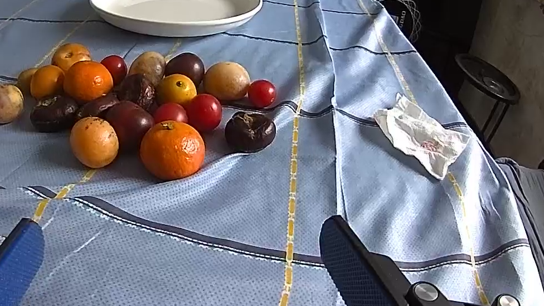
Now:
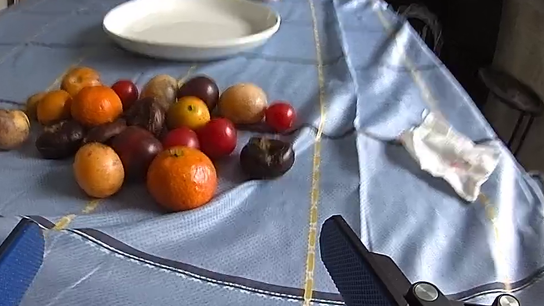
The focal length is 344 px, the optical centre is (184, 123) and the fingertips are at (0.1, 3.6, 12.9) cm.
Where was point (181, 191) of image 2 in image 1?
[173, 162]
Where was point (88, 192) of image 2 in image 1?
[85, 163]
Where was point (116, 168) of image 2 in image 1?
[111, 140]
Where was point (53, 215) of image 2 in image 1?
[53, 185]
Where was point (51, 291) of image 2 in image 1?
[58, 256]
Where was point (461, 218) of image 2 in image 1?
[430, 194]
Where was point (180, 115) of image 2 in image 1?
[169, 91]
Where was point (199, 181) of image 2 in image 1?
[190, 153]
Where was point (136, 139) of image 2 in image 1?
[129, 113]
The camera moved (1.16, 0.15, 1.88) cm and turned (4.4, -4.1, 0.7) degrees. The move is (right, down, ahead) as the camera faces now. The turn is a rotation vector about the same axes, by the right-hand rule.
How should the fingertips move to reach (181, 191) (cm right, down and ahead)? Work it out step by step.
Match in image 1: (173, 162)
Lens distortion: small
Corrected for the turn = (173, 162) rotated by (-4.4, 4.1, -0.7) degrees = (198, 189)
Parallax in x = 198 - 181 = 17 px
Pixels from centre = 198 - 184 = 14 px
Depth = (focal length * move right - pixels from centre * move ahead) / parallax = (344 * 1.16 - 14 * 1.88) / 17 = (399.04 - 26.32) / 17 = 372.72 / 17 = 21.9 cm
Right of the camera = (x - centre x) * depth / focal length = (181 - 184) * 21.9 / 344 = -0.2 cm
Down from the camera = (y - centre y) * depth / focal length = (191 - 123) * 21.9 / 344 = 4.3 cm
From the fingertips = (right, down, depth) - fingertips = (-0.2, 4.3, 21.9) - (0.1, 3.6, 12.9) = (-0.3, 0.7, 9.0) cm
Would closing now pinch that exact spot? no
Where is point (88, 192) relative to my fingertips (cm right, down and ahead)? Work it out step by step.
Match in image 1: (85, 163)
Lens distortion: small
Corrected for the turn = (85, 163) rotated by (-4.4, 4.1, -0.7) degrees = (111, 190)
Parallax in x = 111 - 88 = 23 px
Pixels from centre = 111 - 184 = -73 px
Depth = (focal length * move right - pixels from centre * move ahead) / parallax = (344 * 1.16 - (-73) * 1.88) / 23 = (399.04 - (-137.24)) / 23 = 536.28 / 23 = 23.3 cm
Right of the camera ≈ -6.8 cm
Down from the camera ≈ 4.8 cm
From the fingertips = (right, down, depth) - fingertips = (-6.8, 4.8, 23.3) - (0.1, 3.6, 12.9) = (-6.9, 1.2, 10.4) cm
Would closing now pinch that exact spot? no
